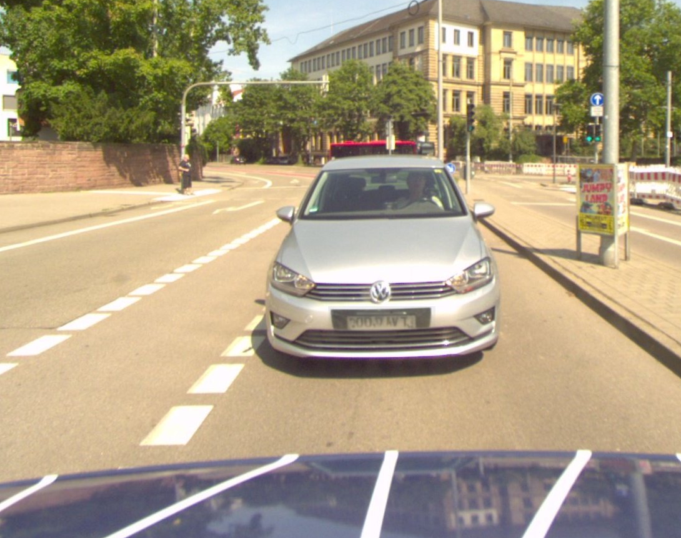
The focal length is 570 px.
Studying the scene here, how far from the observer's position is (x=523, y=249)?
29.4 ft

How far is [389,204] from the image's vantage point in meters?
7.06

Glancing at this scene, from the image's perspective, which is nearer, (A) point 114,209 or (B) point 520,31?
(A) point 114,209

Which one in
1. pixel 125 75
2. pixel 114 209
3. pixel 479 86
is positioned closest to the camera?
pixel 114 209

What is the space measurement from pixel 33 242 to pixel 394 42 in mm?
69362

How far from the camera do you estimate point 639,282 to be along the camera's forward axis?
255 inches

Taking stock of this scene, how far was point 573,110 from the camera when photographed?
58.3 metres

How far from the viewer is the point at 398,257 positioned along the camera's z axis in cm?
426

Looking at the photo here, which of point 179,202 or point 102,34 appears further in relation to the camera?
point 102,34

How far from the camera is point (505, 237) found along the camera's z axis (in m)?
10.4

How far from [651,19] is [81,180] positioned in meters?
58.7

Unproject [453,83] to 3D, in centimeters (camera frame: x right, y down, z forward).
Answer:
(1484, -2385, 6988)

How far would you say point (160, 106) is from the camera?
29.7m

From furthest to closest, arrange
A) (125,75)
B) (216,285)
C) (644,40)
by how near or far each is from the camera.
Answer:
(644,40)
(125,75)
(216,285)

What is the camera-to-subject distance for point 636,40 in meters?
57.3

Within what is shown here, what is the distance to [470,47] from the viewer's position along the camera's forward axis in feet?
231

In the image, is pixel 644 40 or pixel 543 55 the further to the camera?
pixel 543 55

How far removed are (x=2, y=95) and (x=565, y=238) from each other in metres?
84.0

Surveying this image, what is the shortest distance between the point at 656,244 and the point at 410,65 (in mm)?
58291

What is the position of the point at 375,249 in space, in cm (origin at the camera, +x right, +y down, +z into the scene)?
(30, -16, 451)

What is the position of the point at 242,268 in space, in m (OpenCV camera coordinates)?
(-1.49, -0.05, 9.25)

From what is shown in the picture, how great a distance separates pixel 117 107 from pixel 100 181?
369 centimetres

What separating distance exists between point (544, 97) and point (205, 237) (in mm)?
72776
